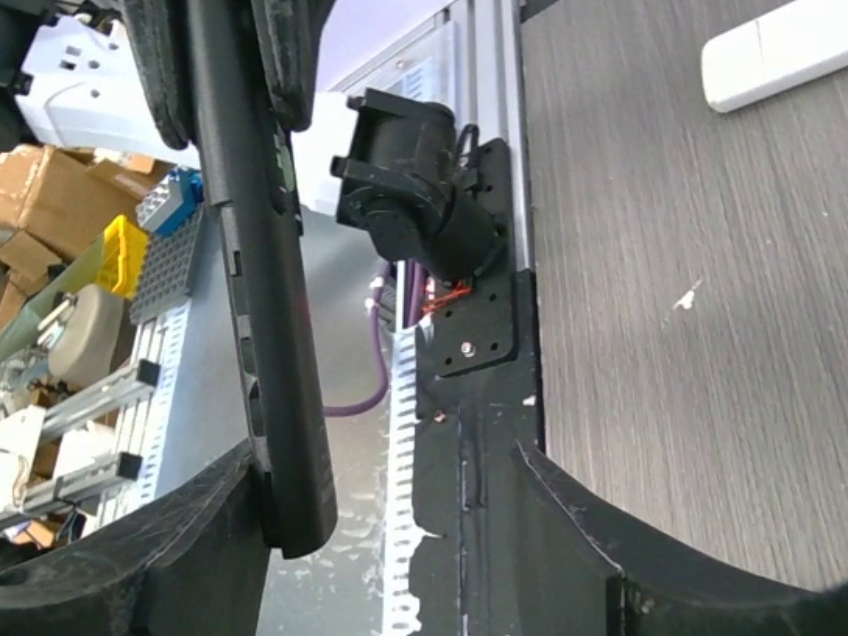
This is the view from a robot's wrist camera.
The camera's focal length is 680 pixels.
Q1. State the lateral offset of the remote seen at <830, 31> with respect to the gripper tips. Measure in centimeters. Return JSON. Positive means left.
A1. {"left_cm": -24.5}

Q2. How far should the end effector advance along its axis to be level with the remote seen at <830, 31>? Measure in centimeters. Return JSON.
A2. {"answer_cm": 31.1}

